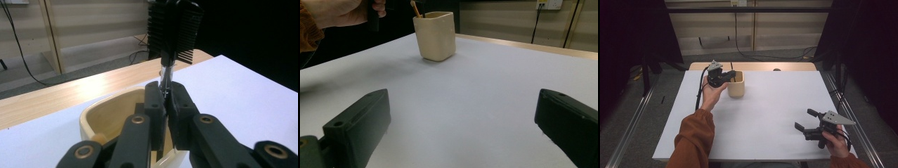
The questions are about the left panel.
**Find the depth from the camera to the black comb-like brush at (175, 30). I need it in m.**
0.081

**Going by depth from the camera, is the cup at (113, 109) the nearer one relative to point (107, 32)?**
Yes.

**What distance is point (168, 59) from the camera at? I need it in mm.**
87

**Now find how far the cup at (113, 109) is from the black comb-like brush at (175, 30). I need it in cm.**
11.4

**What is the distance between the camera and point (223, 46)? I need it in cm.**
116.3

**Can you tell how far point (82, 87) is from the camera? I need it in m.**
0.356

